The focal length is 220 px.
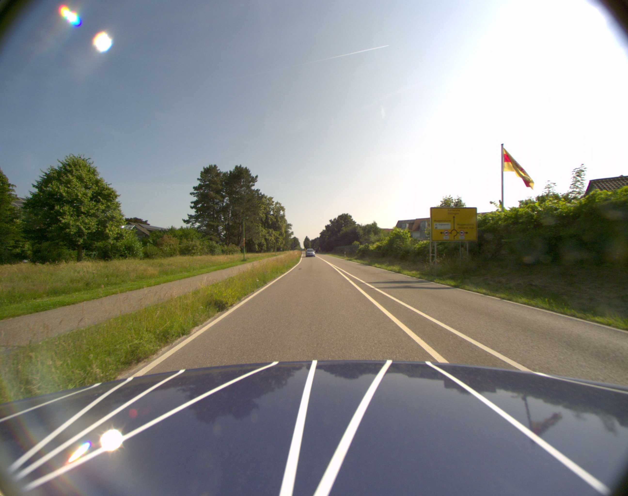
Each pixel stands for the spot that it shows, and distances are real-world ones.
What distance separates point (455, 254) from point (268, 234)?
5848cm

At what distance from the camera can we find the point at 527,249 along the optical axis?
9.16 m

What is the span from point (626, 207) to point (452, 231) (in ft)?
17.3

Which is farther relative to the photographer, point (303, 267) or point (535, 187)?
point (303, 267)

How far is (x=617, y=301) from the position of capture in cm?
572

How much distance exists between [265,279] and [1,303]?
739 cm

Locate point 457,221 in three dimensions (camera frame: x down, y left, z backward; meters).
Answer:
(-1.47, -7.27, -11.27)

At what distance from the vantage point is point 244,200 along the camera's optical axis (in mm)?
49094

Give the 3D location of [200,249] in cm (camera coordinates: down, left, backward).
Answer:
(-11, 1538, -2952)

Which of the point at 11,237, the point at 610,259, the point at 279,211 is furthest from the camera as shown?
the point at 279,211

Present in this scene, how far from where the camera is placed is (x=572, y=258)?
8.22 meters

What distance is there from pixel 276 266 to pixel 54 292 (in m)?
8.82

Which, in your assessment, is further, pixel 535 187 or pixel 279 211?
pixel 279 211

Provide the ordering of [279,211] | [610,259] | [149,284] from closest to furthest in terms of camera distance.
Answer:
[610,259] → [149,284] → [279,211]

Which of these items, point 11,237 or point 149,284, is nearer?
point 149,284

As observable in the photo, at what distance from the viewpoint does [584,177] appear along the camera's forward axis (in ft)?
37.9

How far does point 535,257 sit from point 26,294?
57.4ft

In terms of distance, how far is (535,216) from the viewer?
9.28 m

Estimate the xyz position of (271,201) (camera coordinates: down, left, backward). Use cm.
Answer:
(-1589, 1419, -7106)

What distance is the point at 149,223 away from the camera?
7809 cm

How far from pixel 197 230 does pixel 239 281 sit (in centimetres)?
3879

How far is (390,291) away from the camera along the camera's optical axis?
8.53 metres

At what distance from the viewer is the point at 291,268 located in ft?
60.1
